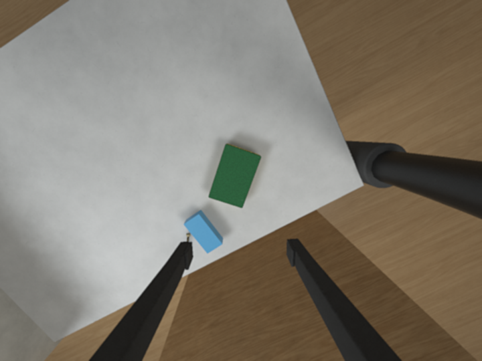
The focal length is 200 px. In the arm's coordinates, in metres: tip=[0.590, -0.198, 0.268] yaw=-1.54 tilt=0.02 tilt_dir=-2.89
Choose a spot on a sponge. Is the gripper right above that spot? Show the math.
Sponge: at (234, 176)
Where the gripper would land: (237, 177)
Gap right in the image ≈ -0.006 m
Gap up in the image ≈ 0.001 m
Image right, in the arm's axes = (cos(yaw), sin(yaw)) = (cos(-1.54), sin(-1.54)) = (0.031, -1.000)
Image up, in the arm's axes = (-sin(yaw), cos(yaw)) = (1.000, 0.031)
Move = gap right × image right + gap up × image up = -0.006 × (0.031, -1.000) + 0.001 × (1.000, 0.031) = (0.001, 0.006) m
Goal = tip + move = (0.590, -0.198) + (0.001, 0.006) = (0.591, -0.192) m
Distance to move = √(0.001² + 0.006²) = 0.006 m
Lined up (within 0.02 m)? 0.006 < 0.02, so yes
